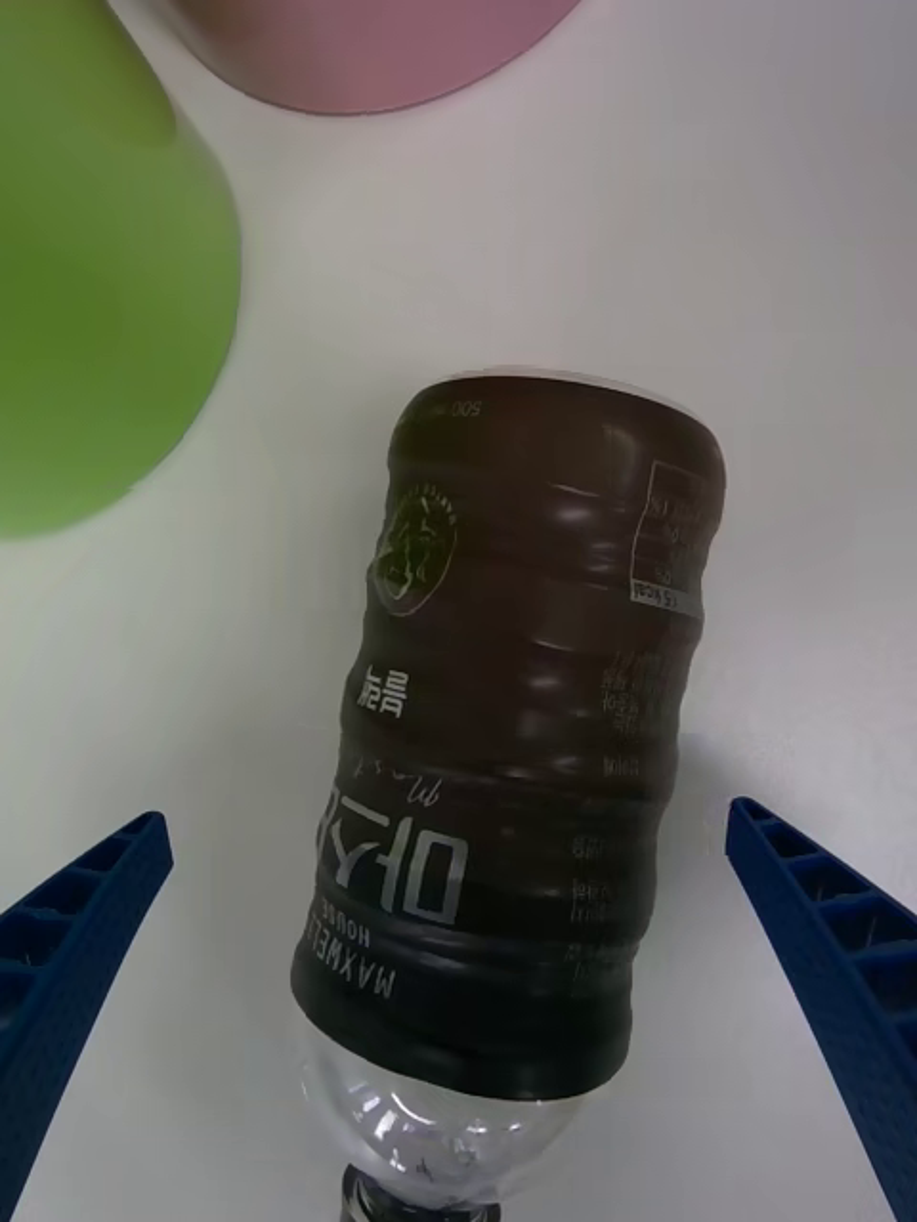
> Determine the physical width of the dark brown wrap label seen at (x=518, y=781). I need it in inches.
2.5
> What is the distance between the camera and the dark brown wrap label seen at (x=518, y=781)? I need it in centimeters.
12.4
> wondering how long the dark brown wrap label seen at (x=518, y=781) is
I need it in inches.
4.6
